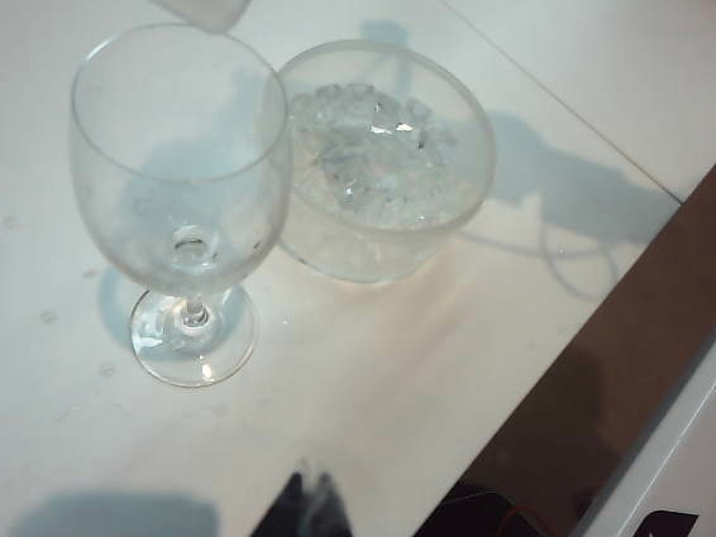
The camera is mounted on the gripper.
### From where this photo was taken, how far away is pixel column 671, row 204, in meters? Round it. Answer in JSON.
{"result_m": 0.49}

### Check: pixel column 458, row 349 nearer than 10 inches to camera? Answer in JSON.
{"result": false}

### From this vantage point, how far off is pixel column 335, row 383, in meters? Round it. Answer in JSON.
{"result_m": 0.35}

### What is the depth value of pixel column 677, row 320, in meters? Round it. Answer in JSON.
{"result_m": 1.44}

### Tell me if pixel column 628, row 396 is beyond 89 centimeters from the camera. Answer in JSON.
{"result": true}

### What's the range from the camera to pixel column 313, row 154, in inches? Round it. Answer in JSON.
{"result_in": 15}

